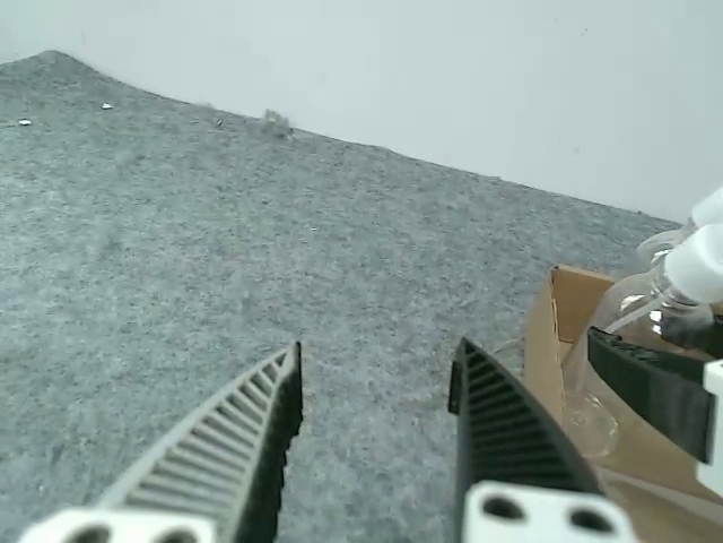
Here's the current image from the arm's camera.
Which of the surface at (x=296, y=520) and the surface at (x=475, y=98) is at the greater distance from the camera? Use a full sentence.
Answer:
Measured from the camera, the farther of the surface at (x=296, y=520) and the surface at (x=475, y=98) is the surface at (x=475, y=98).
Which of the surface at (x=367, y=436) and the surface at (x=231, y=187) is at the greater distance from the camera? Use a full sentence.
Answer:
Measured from the camera, the farther of the surface at (x=367, y=436) and the surface at (x=231, y=187) is the surface at (x=231, y=187).
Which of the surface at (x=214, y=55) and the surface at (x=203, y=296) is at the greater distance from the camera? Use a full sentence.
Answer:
Measured from the camera, the farther of the surface at (x=214, y=55) and the surface at (x=203, y=296) is the surface at (x=214, y=55).
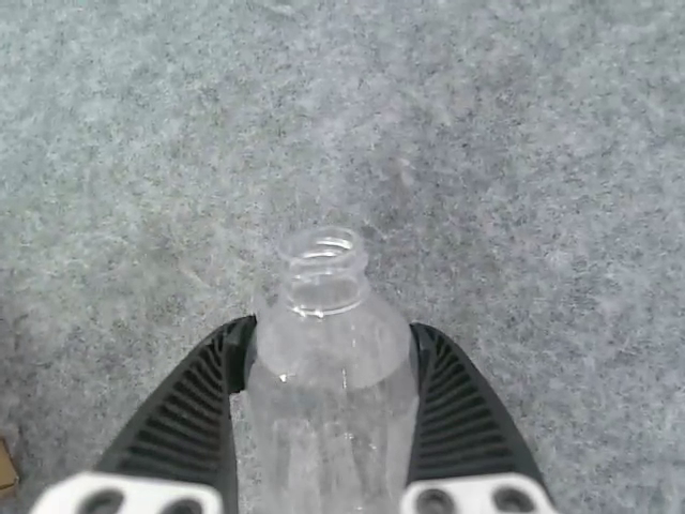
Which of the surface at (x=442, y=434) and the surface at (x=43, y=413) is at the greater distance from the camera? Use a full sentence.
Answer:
Measured from the camera, the farther of the surface at (x=442, y=434) and the surface at (x=43, y=413) is the surface at (x=43, y=413).
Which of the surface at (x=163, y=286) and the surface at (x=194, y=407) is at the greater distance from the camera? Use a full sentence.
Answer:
Measured from the camera, the farther of the surface at (x=163, y=286) and the surface at (x=194, y=407) is the surface at (x=163, y=286).
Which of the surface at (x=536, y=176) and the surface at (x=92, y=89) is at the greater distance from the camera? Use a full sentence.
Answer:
Measured from the camera, the farther of the surface at (x=536, y=176) and the surface at (x=92, y=89) is the surface at (x=92, y=89).
